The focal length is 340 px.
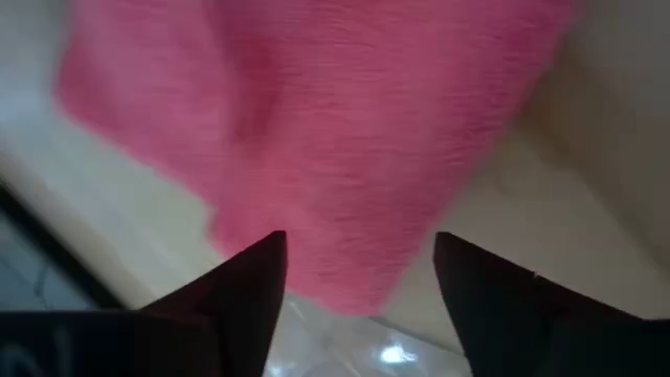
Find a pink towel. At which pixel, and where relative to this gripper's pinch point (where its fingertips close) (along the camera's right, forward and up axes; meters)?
[313, 136], offset (-0.020, 0.033, 0.042)

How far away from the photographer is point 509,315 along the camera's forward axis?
0.230 ft

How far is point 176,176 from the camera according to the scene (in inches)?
7.46

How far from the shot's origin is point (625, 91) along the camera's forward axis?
9.0 centimetres

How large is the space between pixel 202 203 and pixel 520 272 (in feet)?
0.57

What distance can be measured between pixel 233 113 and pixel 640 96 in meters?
0.14

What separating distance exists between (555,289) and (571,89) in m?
0.06

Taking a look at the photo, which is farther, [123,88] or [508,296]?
[123,88]

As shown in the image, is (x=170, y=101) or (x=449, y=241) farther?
(x=170, y=101)

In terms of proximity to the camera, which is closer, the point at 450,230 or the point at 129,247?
the point at 450,230

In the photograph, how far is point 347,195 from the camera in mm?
147

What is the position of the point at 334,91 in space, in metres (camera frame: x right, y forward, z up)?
(-0.001, 0.129, 0.038)

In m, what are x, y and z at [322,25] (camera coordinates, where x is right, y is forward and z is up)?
(-0.005, 0.118, 0.058)

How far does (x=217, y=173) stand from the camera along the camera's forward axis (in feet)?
0.58

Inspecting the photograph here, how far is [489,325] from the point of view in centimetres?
7.8

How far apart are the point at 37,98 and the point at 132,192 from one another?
3.66 inches

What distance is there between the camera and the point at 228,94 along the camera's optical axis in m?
0.15

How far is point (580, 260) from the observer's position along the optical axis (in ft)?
0.38
